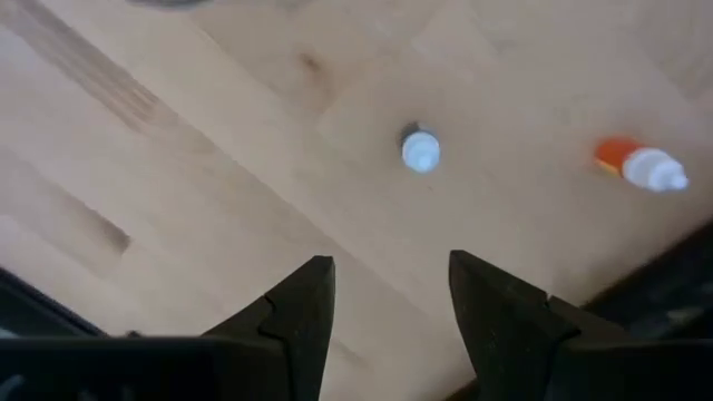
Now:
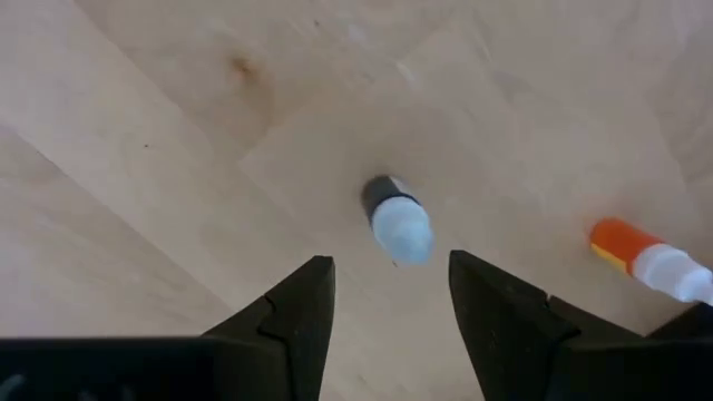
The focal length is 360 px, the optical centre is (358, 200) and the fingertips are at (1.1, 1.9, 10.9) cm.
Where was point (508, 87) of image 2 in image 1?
[501, 44]
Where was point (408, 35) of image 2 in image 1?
[417, 21]
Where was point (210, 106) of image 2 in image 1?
[291, 90]
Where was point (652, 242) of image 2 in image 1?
[637, 147]
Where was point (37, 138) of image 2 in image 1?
[198, 123]
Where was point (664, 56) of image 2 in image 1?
out of view
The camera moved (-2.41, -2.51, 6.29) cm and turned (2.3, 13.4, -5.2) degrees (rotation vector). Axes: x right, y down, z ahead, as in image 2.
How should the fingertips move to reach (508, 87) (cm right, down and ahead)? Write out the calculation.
Same point in image 1: (501, 44)
Lens distortion: small
Corrected for the turn = (501, 44) rotated by (-2.3, -13.4, 5.2) degrees = (421, 79)
Shift in x = 421 - 508 = -87 px
Pixels from centre = 421 - 358 = 63 px
Depth = (focal length · move right - pixels from centre · move ahead) / shift = (360 · (-2.41) - 63 · 6.29) / (-87) = (-867.6 - 396.27) / (-87) = -1263.87 / (-87) = 14.5 cm
Right of the camera = (x - centre x) · depth / focal length = (508 - 358) · 14.5 / 360 = 6.0 cm
Down from the camera = (y - centre y) · depth / focal length = (87 - 200) · 14.5 / 360 = -4.6 cm
From the fingertips = (right, down, depth) - fingertips = (6.0, -4.6, 14.5) - (1.1, 1.9, 10.9) = (4.9, -6.5, 3.6) cm
Between the fingers? no
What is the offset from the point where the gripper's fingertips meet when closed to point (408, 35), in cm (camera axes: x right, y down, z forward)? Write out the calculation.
Same point in image 1: (417, 21)
Lens distortion: small
Corrected for the turn = (417, 21) rotated by (-2.3, -13.4, 5.2) degrees = (347, 43)
Shift in x = 347 - 408 = -61 px
Pixels from centre = 347 - 358 = -11 px
Depth = (focal length · move right - pixels from centre · move ahead) / shift = (360 · (-2.41) - (-11) · 6.29) / (-61) = (-867.6 - (-69.19)) / (-61) = -798.41 / (-61) = 13.1 cm
Right of the camera = (x - centre x) · depth / focal length = (408 - 358) · 13.1 / 360 = 1.8 cm
Down from the camera = (y - centre y) · depth / focal length = (35 - 200) · 13.1 / 360 = -6.0 cm
From the fingertips = (right, down, depth) - fingertips = (1.8, -6.0, 13.1) - (1.1, 1.9, 10.9) = (0.7, -7.9, 2.2) cm
Between the fingers? no
